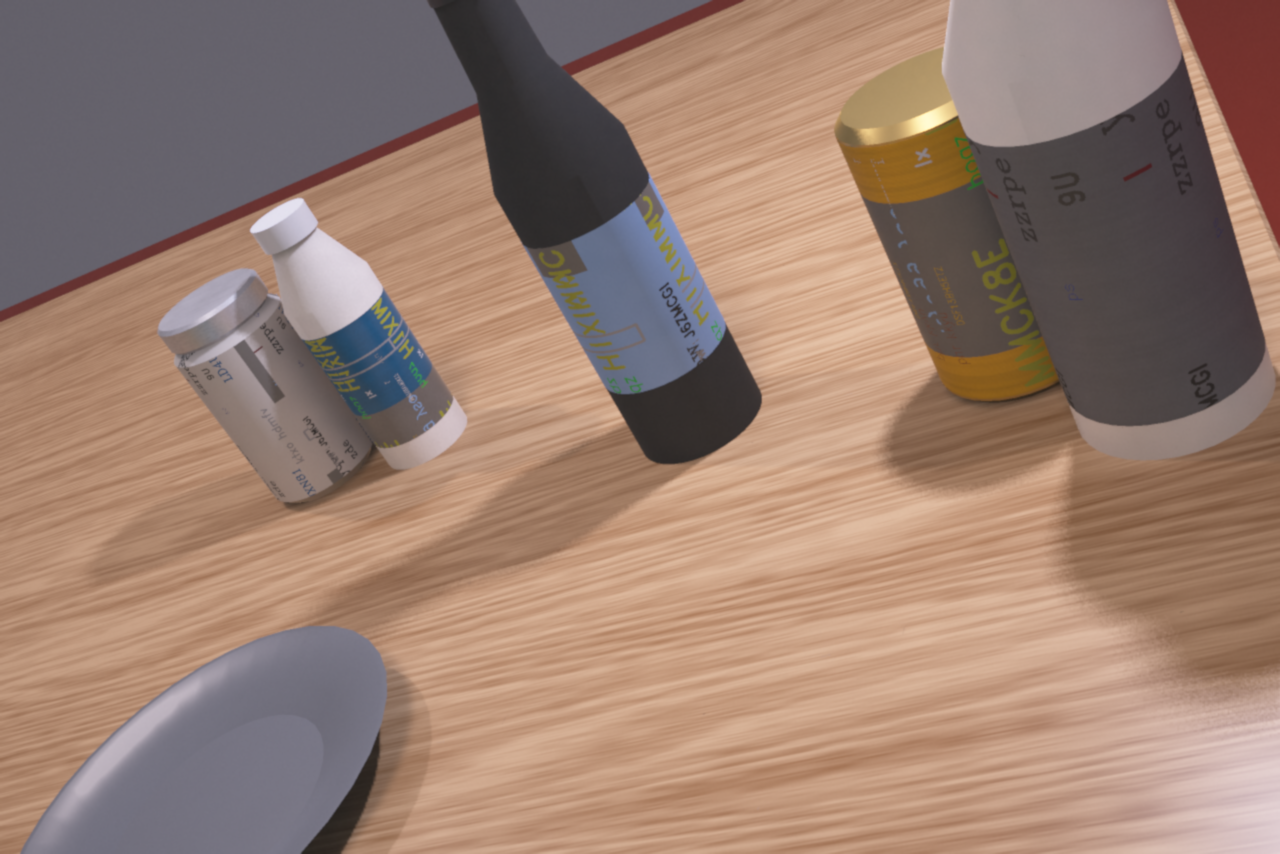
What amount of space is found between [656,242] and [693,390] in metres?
0.066

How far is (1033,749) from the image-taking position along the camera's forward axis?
387mm

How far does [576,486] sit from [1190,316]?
0.288 metres

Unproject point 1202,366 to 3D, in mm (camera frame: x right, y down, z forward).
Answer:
(180, -19, 438)

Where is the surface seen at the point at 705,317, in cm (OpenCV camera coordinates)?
(2.8, -4.6, 57.8)

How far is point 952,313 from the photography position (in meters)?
0.505

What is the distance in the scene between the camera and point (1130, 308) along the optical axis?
0.428 m

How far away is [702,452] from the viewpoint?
0.595 m

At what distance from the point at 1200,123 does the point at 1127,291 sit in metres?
0.054

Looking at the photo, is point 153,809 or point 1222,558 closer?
point 1222,558

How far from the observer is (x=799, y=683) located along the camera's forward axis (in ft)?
1.487

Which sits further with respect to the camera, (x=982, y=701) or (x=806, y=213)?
(x=806, y=213)

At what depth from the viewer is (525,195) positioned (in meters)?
0.537

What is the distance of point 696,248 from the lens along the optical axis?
0.781 meters

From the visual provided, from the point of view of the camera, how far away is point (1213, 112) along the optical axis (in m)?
0.632

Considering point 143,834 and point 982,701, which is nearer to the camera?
point 982,701

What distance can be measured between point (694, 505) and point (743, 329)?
136 millimetres

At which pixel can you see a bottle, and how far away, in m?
[359, 339], 0.684 m
